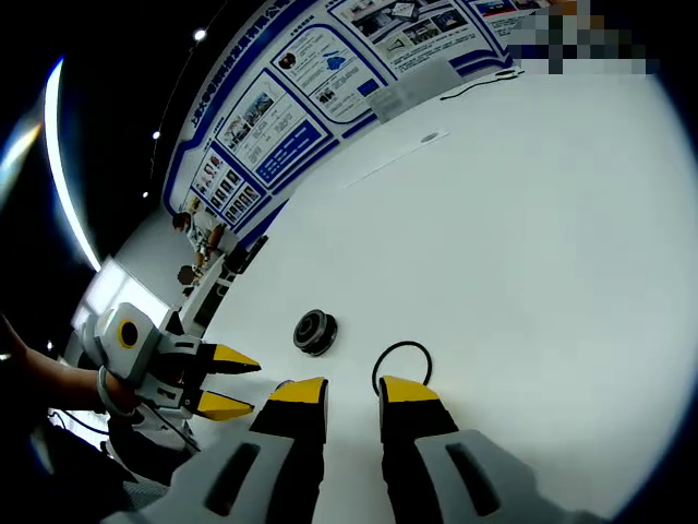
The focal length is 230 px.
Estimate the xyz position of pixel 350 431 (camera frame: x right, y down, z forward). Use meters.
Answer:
(-0.002, 0.109, 0.127)

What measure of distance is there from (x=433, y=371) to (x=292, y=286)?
10.08 inches

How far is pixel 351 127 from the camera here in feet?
6.285

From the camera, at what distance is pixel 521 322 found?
0.338 feet

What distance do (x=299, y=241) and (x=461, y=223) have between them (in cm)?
34.2

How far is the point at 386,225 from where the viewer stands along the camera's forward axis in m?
0.273

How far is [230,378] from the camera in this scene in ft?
0.925

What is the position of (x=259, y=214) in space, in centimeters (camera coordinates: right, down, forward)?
(-137.4, -79.8, 309.8)

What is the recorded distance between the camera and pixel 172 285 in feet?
11.063

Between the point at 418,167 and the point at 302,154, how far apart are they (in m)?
2.299

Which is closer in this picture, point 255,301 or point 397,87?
point 255,301

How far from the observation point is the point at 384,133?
694 millimetres

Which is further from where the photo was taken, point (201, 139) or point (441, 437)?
point (201, 139)

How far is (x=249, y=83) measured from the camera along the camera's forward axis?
1.603 meters

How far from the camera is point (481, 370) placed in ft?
0.339

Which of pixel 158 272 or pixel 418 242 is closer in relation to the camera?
pixel 418 242

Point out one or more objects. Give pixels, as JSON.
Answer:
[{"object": "loose black rubber ring", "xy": [401, 360]}]

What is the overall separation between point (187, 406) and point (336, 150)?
2416mm
